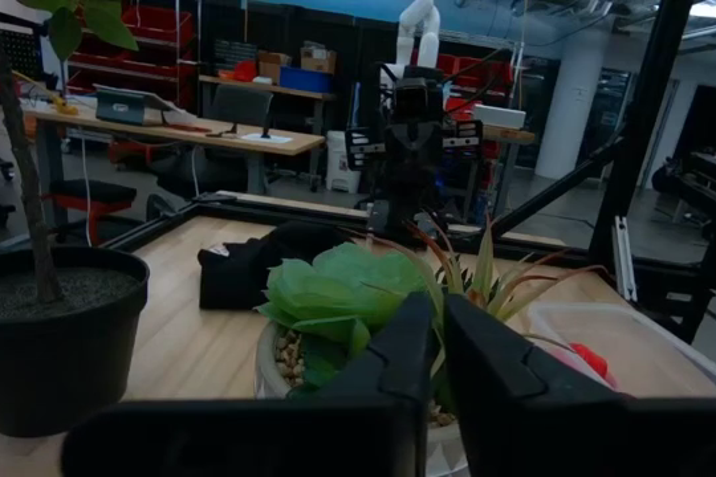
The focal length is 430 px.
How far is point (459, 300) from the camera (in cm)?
10.1
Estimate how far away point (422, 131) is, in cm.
55.9
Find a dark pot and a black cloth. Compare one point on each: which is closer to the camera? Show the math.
Dark pot: pixel (53, 362), depth ≈ 26.2 cm
Black cloth: pixel (232, 284), depth ≈ 48.0 cm
Compare the depths: 26.2 < 48.0
Closer to the camera: dark pot
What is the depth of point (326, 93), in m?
4.819
